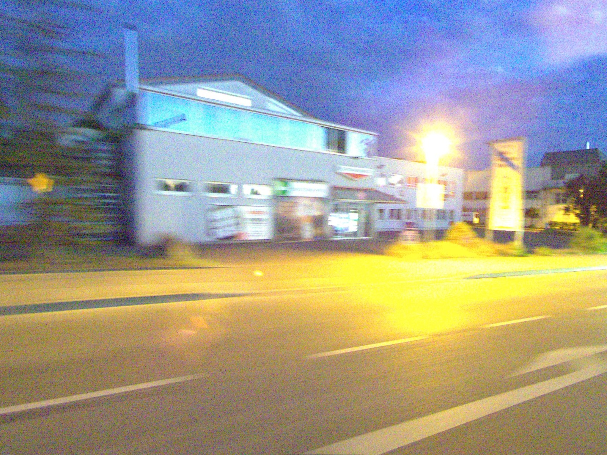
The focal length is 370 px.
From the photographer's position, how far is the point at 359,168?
24437 mm

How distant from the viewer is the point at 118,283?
778 cm

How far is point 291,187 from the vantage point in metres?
21.6

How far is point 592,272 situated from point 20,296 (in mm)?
16737

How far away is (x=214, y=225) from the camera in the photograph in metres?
19.1

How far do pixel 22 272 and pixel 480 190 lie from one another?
73.3 m

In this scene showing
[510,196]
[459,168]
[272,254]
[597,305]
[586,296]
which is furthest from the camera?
[459,168]

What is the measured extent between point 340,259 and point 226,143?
376 inches

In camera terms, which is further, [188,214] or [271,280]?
[188,214]

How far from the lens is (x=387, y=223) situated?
1371 inches

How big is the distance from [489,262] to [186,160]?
1396cm

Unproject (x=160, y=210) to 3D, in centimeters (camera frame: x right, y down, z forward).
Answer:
(-656, -76, 1760)

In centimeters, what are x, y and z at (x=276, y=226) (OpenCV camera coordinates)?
(-151, -4, 2106)

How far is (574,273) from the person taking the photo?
41.4 ft

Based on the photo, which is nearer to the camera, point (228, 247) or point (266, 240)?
point (228, 247)

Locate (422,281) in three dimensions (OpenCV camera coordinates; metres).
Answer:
(3.20, 1.38, 9.88)

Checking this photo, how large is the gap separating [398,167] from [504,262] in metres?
23.1

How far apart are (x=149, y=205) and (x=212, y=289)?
11.1 meters

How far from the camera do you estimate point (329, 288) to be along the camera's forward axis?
8587 millimetres

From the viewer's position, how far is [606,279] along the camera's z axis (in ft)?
36.3

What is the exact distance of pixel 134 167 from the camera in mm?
18269

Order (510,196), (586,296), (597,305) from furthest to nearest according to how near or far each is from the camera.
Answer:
(510,196), (586,296), (597,305)

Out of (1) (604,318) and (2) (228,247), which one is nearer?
(1) (604,318)
